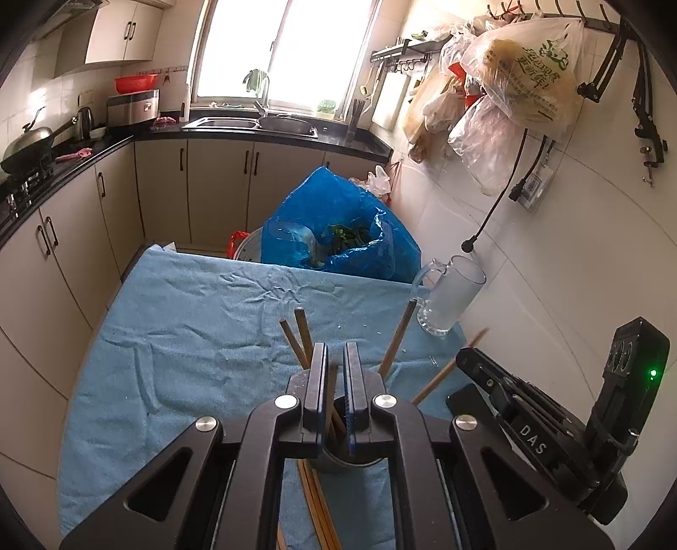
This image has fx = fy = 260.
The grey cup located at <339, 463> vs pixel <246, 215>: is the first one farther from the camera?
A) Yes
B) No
B) No

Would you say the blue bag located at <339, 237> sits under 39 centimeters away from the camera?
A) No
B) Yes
A) No

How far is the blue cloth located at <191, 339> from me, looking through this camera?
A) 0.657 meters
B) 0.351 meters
B) 0.351 meters

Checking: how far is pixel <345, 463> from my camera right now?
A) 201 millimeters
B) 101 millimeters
A) 201 millimeters

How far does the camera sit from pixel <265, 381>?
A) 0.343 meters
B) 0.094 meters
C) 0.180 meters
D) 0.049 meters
A) 0.343 meters

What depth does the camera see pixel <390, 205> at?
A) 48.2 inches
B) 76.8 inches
A) 48.2 inches

